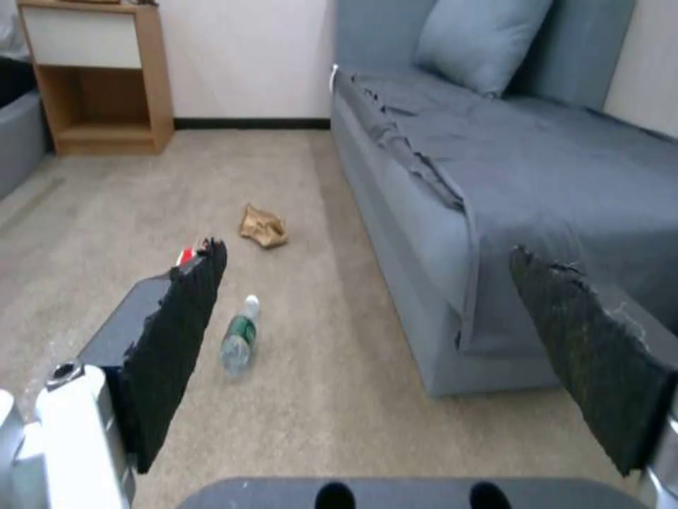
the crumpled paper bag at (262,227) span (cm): 16.0
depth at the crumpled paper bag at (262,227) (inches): 41.6
